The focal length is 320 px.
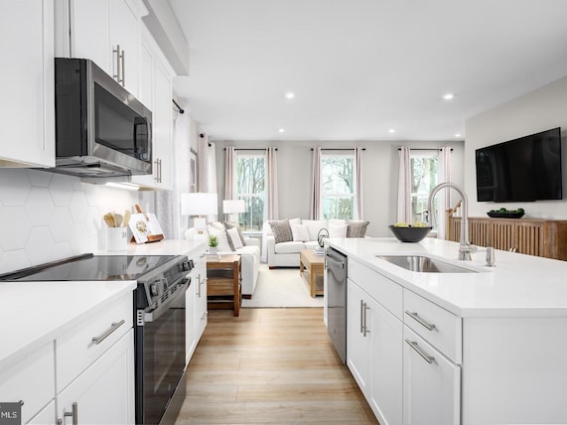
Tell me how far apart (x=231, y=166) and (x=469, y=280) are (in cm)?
623

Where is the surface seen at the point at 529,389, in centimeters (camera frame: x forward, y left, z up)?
(93, -69, -50)

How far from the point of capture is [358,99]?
460 cm

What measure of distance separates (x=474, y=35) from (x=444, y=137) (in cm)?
464

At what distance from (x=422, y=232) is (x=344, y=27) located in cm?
181

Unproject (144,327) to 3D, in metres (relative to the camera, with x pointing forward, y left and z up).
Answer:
(1.22, 0.54, -0.44)

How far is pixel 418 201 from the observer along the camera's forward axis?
25.3 ft

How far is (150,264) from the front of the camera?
157 cm

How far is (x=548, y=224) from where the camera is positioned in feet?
12.9

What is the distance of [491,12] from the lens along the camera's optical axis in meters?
2.60

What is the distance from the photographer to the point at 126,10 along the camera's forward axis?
1.71 m

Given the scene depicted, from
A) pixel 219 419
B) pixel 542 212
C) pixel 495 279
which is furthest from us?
pixel 542 212

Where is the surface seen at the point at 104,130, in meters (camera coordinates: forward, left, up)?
(1.34, 0.76, 0.35)

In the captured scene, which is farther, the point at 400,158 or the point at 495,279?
the point at 400,158

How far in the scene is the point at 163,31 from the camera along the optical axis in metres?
2.28

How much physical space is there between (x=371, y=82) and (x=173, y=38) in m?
2.45

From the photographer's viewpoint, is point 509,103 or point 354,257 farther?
point 509,103

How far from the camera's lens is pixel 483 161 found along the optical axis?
5.38 meters

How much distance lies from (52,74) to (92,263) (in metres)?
0.89

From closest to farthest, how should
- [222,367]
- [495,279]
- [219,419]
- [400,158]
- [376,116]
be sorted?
[495,279] → [219,419] → [222,367] → [376,116] → [400,158]

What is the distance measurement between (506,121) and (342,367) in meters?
4.65

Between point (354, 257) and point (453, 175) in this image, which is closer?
point (354, 257)

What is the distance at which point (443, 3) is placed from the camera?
8.00 feet
